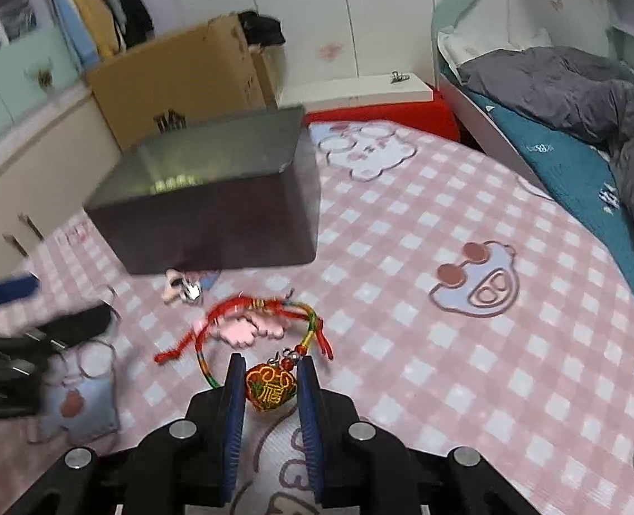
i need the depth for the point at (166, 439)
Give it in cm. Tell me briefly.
From where the picture was taken, the point at (166, 439) is about 6.6 centimetres away.
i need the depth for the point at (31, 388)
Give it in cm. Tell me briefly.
From where the picture was taken, the point at (31, 388) is about 8.3 centimetres away.
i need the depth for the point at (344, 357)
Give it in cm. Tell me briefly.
From where the picture was taken, the point at (344, 357) is about 16.4 centimetres away.
